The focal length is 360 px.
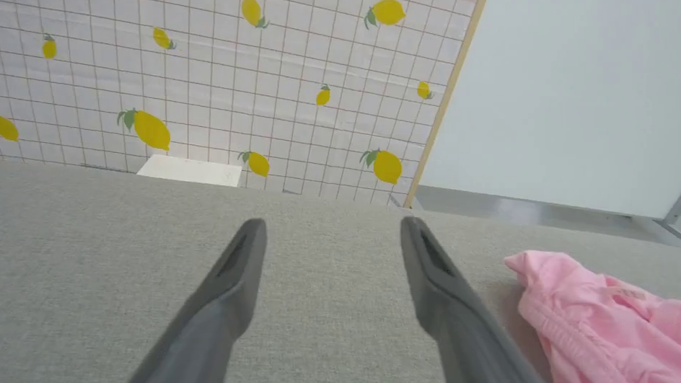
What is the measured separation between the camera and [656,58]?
1.103 metres

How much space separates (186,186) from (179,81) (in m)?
0.521

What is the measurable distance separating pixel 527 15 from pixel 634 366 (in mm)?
1020

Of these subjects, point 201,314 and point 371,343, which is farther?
point 371,343

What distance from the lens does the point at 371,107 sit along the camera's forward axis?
885 millimetres

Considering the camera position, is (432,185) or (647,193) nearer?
(432,185)

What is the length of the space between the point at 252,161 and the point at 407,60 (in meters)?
0.451

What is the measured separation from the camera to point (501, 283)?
0.343 m

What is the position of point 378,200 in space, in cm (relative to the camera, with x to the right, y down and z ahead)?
(10.3, 2.4, 101.4)

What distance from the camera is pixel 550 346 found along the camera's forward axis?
0.825 ft

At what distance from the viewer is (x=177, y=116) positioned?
0.832 m

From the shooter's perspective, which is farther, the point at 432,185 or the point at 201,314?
the point at 432,185

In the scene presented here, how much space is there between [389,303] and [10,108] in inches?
38.79

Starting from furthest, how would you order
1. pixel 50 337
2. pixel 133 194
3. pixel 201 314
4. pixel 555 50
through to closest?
pixel 555 50 → pixel 133 194 → pixel 50 337 → pixel 201 314

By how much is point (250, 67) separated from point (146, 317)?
0.693 meters

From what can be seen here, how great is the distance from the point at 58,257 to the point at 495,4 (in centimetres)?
109.5

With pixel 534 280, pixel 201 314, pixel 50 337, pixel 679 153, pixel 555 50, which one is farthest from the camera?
pixel 679 153

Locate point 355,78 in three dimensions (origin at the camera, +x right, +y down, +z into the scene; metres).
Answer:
(0.031, -0.264, 0.846)

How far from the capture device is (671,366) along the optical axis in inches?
9.17

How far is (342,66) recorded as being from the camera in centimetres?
82.9

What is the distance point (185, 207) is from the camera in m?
0.342

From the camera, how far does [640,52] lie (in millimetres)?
1086

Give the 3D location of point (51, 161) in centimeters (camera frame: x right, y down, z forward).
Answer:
(-73.1, -7.6, 84.0)
